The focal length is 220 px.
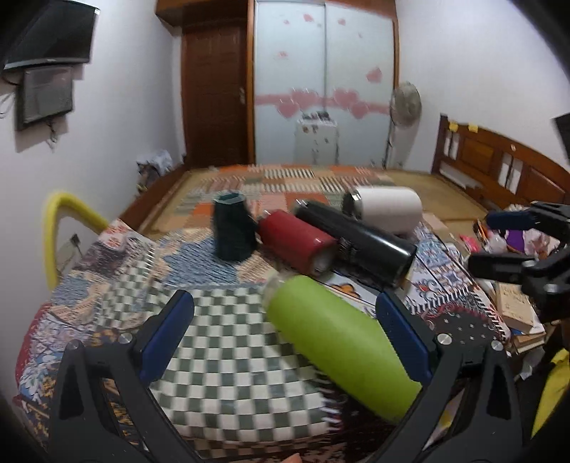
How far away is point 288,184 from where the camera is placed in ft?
3.524

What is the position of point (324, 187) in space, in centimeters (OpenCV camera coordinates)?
(19.3, -21.0, 105.7)

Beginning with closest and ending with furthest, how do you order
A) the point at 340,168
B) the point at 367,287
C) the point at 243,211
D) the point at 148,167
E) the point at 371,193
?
the point at 367,287 → the point at 243,211 → the point at 371,193 → the point at 340,168 → the point at 148,167

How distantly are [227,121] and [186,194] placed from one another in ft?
5.912

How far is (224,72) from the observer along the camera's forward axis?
2036 millimetres

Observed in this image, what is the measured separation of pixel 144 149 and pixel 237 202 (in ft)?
6.444

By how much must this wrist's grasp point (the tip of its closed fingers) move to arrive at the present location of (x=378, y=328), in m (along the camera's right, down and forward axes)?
(0.074, 0.043, 0.018)

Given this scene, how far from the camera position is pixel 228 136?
2476 mm

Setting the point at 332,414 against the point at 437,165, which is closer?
the point at 332,414

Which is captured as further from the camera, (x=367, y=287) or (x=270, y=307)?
(x=367, y=287)

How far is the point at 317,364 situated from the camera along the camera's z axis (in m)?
0.155

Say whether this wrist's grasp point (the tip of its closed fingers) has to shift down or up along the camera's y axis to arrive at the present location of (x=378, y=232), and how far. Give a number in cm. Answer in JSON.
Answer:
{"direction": "up", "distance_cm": 3.2}

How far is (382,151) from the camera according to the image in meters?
2.138

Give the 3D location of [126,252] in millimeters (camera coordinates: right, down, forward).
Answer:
(-428, 61, 476)

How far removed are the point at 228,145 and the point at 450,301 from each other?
108.32 inches

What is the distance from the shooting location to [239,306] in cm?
24.1

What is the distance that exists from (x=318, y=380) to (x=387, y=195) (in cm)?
28.6

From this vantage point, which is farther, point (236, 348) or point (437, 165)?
point (437, 165)

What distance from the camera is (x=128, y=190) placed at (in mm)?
1422

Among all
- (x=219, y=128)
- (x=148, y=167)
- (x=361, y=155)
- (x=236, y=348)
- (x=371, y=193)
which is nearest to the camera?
(x=236, y=348)

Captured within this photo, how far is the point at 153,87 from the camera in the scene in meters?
1.561

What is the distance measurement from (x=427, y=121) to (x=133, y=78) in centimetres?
257.3

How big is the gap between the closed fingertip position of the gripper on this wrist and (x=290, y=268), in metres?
0.171

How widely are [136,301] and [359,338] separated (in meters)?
0.265

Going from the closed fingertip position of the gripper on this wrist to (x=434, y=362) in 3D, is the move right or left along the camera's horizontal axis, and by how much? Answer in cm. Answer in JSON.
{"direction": "right", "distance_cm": 5.5}

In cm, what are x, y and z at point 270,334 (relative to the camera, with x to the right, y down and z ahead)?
(-1.5, 10.8, 20.8)

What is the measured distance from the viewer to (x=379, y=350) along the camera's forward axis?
0.426ft
